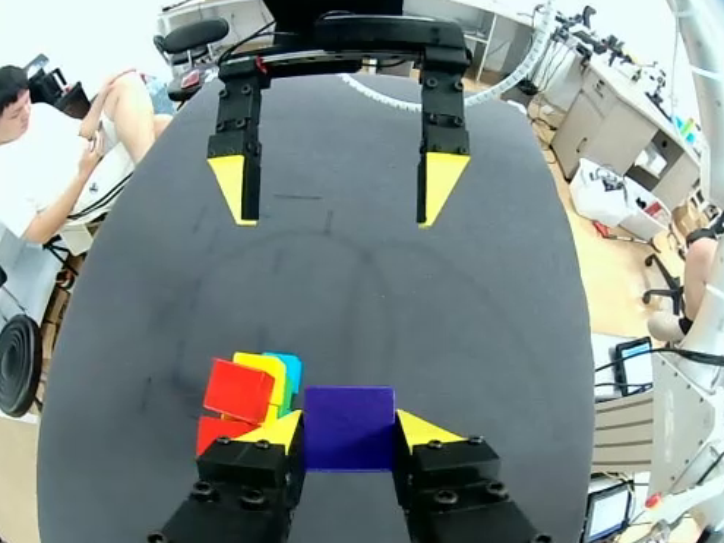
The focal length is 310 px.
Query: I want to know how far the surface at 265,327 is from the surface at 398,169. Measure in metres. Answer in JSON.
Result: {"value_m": 0.266}
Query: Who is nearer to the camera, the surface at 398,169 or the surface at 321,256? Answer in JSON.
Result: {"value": "surface at 321,256"}
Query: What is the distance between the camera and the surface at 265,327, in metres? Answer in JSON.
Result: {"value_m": 0.288}
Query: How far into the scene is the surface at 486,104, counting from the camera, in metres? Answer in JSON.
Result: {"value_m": 0.520}
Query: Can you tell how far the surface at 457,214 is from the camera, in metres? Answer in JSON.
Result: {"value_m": 0.371}
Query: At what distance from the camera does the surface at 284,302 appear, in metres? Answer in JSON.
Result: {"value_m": 0.301}
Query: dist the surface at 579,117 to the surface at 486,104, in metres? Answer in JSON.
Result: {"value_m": 1.526}
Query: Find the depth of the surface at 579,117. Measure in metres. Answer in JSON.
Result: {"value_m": 1.372}
